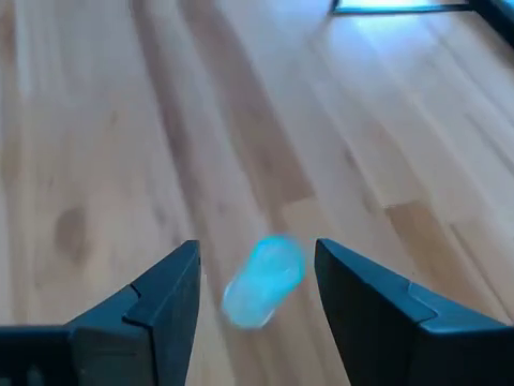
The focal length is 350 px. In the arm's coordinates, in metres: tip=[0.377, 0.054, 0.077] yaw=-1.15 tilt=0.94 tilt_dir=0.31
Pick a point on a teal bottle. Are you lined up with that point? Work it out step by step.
Teal bottle: at (262, 281)
Where the gripper would land if lowered straight down: (238, 296)
Offset right in the image ≈ 0.006 m
Offset up in the image ≈ 0.001 m
Image right, in the arm's axes = (cos(yaw), sin(yaw)) = (cos(-1.15), sin(-1.15)) = (0.408, -0.913)
Image up, in the arm's axes = (-sin(yaw), cos(yaw)) = (0.913, 0.408)
Move = offset right × image right + offset up × image up = 0.006 × (0.408, -0.913) + 0.001 × (0.913, 0.408) = (0.003, -0.005) m
New position = tip + move = (0.377, 0.054) + (0.003, -0.005) = (0.380, 0.049) m
Distance to move = √(0.003² + (-0.005)²) = 0.006 m
Lined up (within 0.02 m)? 0.006 < 0.02, so yes
